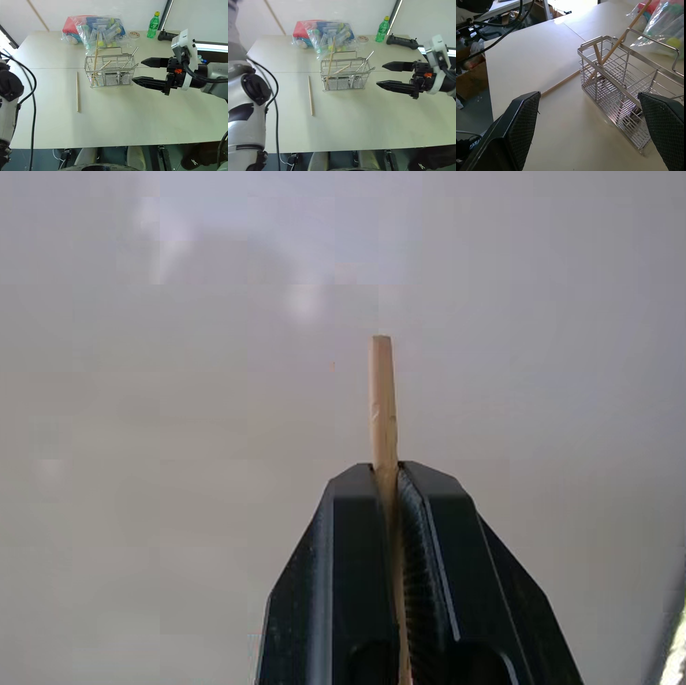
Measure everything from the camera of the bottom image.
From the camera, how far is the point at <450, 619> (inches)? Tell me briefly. It's 2.5 inches away.
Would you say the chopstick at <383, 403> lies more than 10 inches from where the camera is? no
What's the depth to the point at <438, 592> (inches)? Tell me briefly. About 2.6 inches from the camera.
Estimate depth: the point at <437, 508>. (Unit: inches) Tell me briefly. Close to 3.0 inches.
